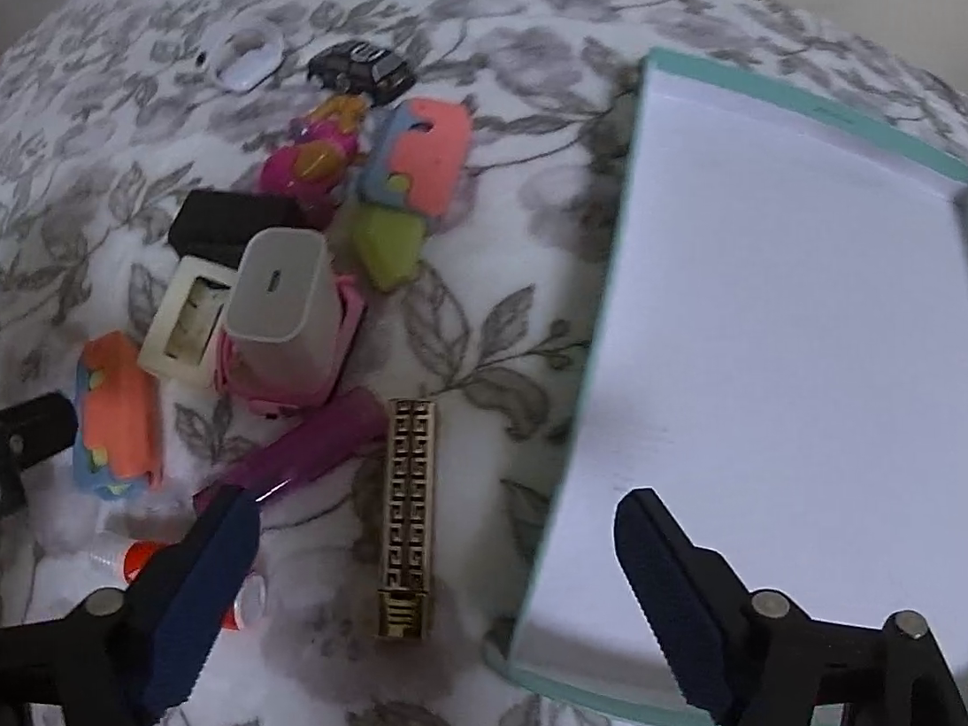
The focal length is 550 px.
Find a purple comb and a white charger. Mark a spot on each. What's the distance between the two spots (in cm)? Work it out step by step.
Purple comb: pixel (299, 455), depth ≈ 18.8 cm
White charger: pixel (281, 305), depth ≈ 16.0 cm
Gap across the image ≈ 5.2 cm
Depth gap = 18.8 - 16.0 = 2.8 cm
Straight-line distance = √(gap across the image² + depth gap²) = √(5.2² + 2.8²) = 5.9 cm
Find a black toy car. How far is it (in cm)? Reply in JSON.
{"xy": [365, 67], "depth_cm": 26.7}
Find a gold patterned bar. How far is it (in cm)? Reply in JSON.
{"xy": [410, 517], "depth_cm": 16.4}
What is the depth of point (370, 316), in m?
0.222
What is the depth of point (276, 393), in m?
0.190
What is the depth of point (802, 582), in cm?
14.8
